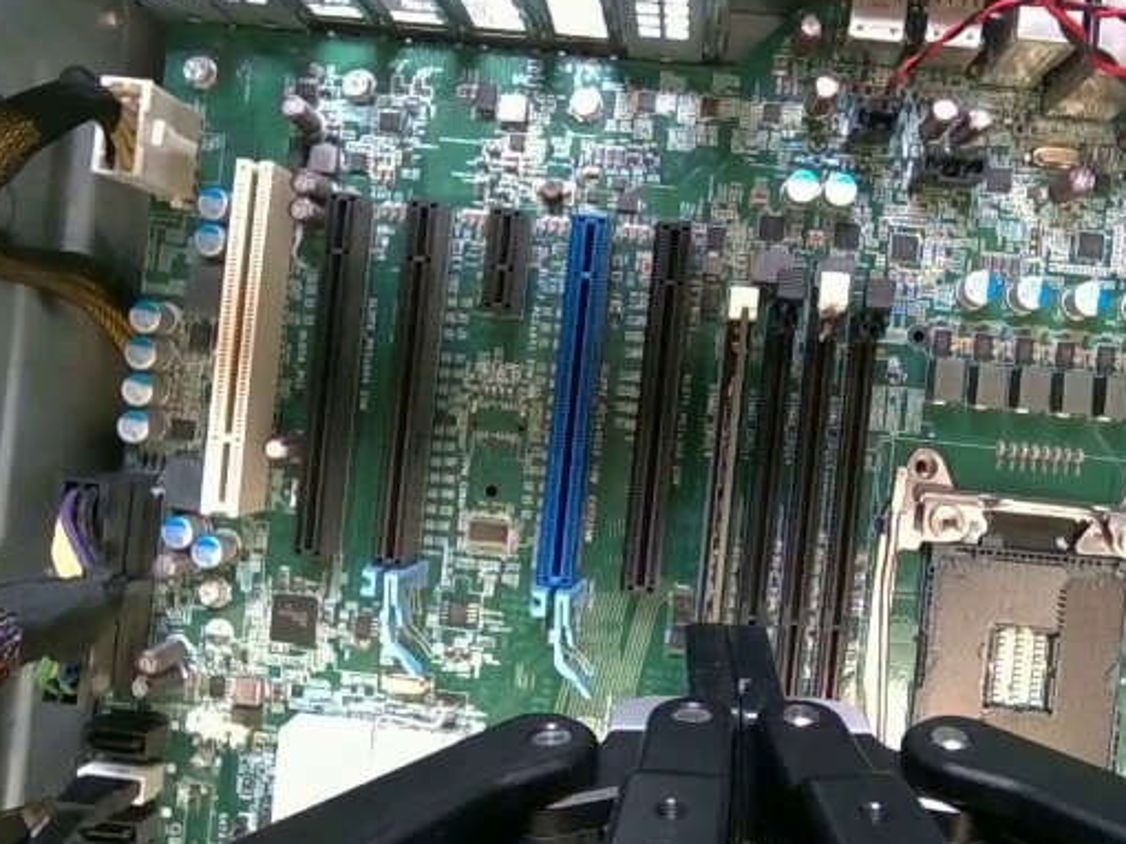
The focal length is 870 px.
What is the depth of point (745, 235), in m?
0.22
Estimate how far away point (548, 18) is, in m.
0.21
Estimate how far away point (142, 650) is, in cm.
21.8
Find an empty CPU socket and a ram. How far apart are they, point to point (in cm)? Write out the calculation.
Empty CPU socket: at (1023, 628), depth ~ 21.3 cm
Ram: at (729, 465), depth ~ 21.4 cm
Offset in the image plane ~ 8.3 cm
Depth offset = 21.4 - 21.3 = 0.1 cm
Distance = sqrt(offset in the image plane**2 + depth offset**2) = sqrt(8.3**2 + 0.1**2) = 8.3 cm
